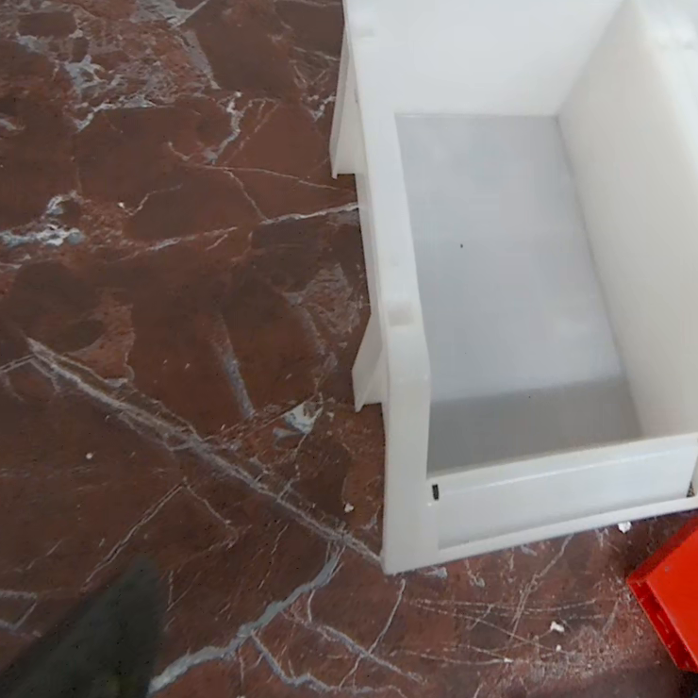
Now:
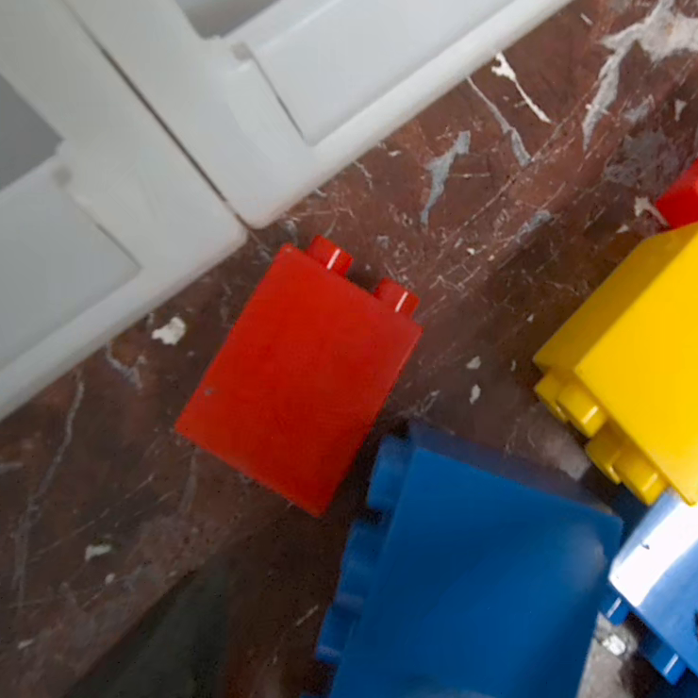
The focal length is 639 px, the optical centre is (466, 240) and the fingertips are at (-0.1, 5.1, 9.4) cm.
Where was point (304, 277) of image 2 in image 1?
out of view
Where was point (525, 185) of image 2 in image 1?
out of view
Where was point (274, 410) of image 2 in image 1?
[694, 599]
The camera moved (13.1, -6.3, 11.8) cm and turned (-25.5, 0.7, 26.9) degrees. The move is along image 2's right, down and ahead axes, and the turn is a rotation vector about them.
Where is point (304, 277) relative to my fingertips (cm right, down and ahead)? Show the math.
Match in image 1: out of view, so can't triangulate
Depth ≈ 12.3 cm
Right of the camera = (x - centre x) * depth / focal length = (304 - 466) * 12.3 / 639 = -3.1 cm
Down from the camera = (y - centre y) * depth / focal length = (277 - 240) * 12.3 / 639 = 0.7 cm
From the fingertips = (right, down, depth) - fingertips = (-3.1, 0.7, 12.3) - (-0.1, 5.1, 9.4) = (-3.0, -4.4, 2.9) cm
If I closed now, would that point be between the fingertips? no
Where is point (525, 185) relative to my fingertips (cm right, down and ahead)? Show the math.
Match in image 1: out of view, so can't triangulate
Depth ≈ 14.7 cm
Right of the camera = (x - centre x) * depth / focal length = (525 - 466) * 14.7 / 639 = 1.4 cm
Down from the camera = (y - centre y) * depth / focal length = (185 - 240) * 14.7 / 639 = -1.3 cm
From the fingertips = (right, down, depth) - fingertips = (1.4, -1.3, 14.7) - (-0.1, 5.1, 9.4) = (1.5, -6.4, 5.3) cm
If I closed now, would that point be between the fingertips? no
